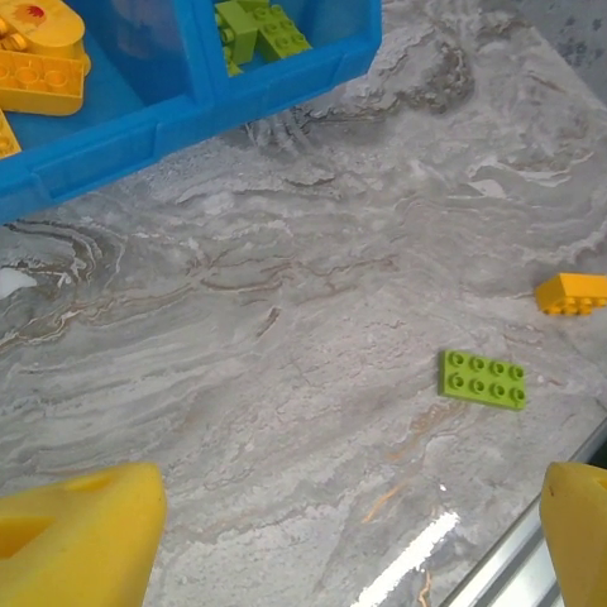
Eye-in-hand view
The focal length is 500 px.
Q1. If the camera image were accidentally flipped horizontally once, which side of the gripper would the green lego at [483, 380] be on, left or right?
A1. left

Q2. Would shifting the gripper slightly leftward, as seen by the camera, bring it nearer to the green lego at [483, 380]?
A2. no

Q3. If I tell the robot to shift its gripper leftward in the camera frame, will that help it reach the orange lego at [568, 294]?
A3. no

